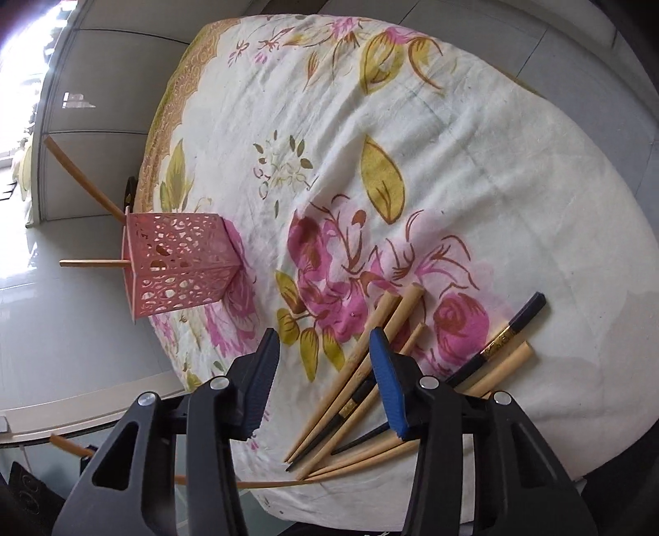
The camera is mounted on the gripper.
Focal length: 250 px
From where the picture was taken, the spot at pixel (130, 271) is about 20 cm away.
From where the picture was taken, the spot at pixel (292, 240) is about 17 cm away.
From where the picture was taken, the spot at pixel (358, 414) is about 16 cm away.
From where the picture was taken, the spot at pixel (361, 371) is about 15 cm away.
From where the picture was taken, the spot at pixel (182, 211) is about 31 cm away.
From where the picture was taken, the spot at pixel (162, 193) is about 35 cm away.
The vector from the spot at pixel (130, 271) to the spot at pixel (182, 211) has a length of 13 cm.
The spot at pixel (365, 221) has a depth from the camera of 14 cm.
